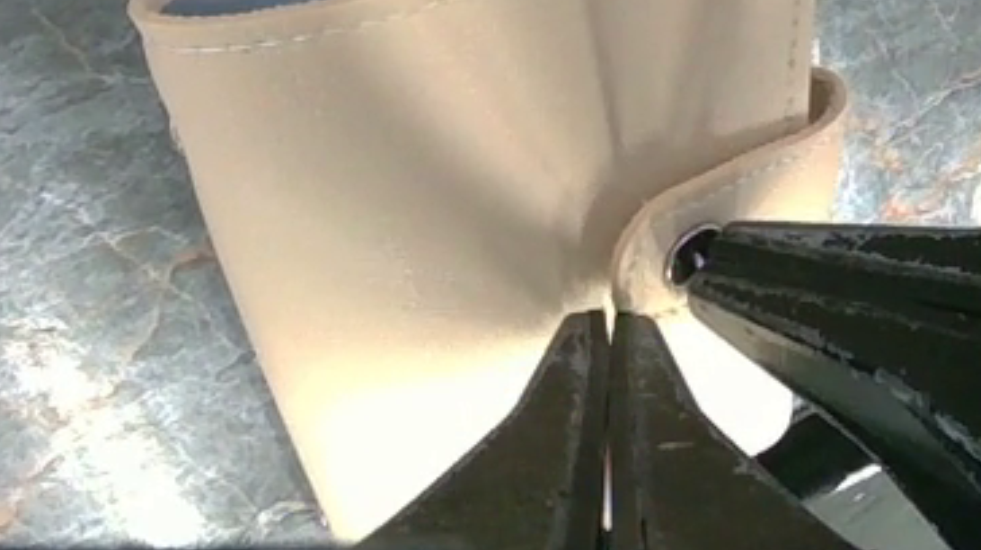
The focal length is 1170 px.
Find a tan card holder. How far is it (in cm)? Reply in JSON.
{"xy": [467, 128], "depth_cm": 13.0}
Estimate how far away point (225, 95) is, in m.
0.12
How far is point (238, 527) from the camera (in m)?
0.18
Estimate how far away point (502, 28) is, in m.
0.12
